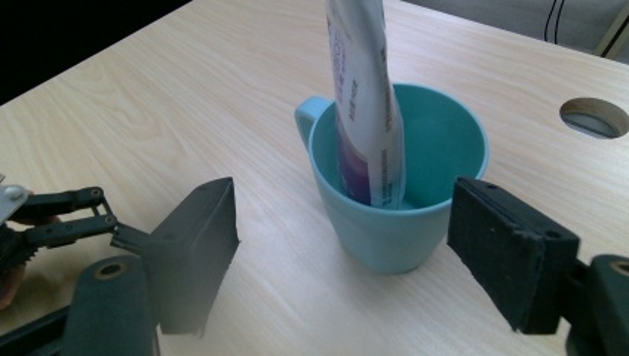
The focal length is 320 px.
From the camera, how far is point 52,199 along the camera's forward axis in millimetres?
208

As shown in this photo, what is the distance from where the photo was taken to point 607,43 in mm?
1177

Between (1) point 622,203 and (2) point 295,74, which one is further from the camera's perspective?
(2) point 295,74

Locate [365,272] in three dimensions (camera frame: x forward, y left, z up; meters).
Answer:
(0.225, -0.036, -0.066)

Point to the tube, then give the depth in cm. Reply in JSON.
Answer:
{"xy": [367, 104], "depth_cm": 10.0}

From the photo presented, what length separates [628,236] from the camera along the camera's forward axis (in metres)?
0.22

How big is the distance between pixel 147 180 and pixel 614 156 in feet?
1.31

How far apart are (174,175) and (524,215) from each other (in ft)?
0.96

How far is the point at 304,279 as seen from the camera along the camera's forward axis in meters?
0.23

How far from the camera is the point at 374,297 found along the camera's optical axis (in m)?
0.21

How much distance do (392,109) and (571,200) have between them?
0.707 feet

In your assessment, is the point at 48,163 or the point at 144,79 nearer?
the point at 48,163

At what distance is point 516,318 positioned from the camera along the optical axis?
0.241 feet

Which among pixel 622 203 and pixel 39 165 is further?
pixel 39 165

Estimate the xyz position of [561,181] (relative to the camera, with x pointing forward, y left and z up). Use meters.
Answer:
(0.246, -0.190, -0.003)

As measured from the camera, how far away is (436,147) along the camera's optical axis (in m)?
0.20

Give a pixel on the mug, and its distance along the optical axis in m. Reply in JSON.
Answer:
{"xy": [396, 223], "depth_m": 0.144}

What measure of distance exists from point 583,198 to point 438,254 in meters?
0.12

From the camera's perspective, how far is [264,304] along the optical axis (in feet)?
0.73
